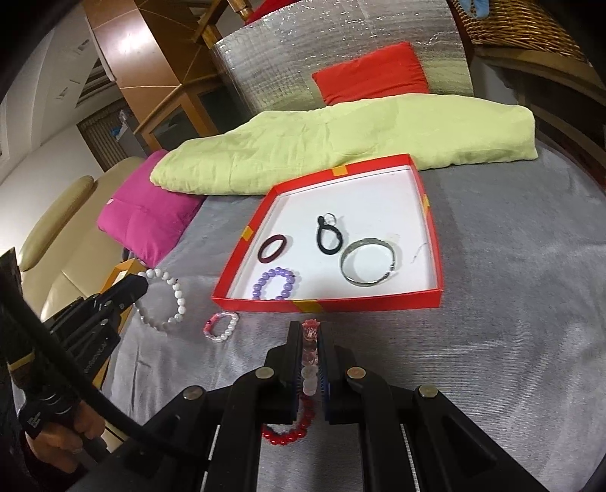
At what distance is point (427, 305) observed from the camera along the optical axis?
0.187 meters

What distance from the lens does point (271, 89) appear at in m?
0.786

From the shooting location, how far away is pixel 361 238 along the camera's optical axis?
0.911 feet

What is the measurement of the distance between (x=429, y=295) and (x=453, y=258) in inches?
2.80

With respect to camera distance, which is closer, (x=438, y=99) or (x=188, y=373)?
(x=188, y=373)

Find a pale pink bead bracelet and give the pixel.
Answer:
(310,373)

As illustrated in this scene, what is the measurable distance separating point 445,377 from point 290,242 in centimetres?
25.7

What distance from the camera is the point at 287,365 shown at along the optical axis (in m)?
0.080

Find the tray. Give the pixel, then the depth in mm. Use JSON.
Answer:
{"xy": [326, 305], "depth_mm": 219}

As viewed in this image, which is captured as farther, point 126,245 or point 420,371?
point 126,245

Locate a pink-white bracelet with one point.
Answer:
[222, 326]

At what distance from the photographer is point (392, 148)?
34.6 cm

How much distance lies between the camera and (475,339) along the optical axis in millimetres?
151

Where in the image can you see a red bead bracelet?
(291, 435)

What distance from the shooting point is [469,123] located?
0.876ft

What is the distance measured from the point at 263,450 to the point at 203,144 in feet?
2.123

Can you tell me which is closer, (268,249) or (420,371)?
(420,371)

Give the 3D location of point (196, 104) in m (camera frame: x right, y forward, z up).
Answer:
(-0.457, 0.703, 0.667)

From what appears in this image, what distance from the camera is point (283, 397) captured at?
66 mm

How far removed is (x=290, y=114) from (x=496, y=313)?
699 millimetres

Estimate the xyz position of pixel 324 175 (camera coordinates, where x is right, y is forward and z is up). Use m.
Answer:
(0.030, 0.393, 0.162)
